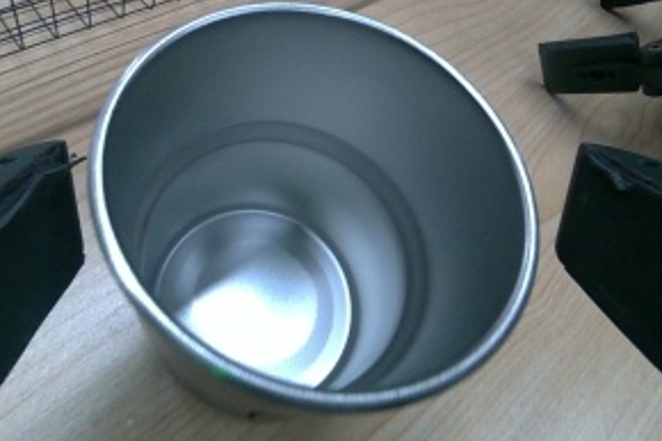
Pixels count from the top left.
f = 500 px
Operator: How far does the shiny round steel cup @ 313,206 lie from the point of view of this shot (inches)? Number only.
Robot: 5.9
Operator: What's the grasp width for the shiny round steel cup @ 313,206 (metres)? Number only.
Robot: 0.075
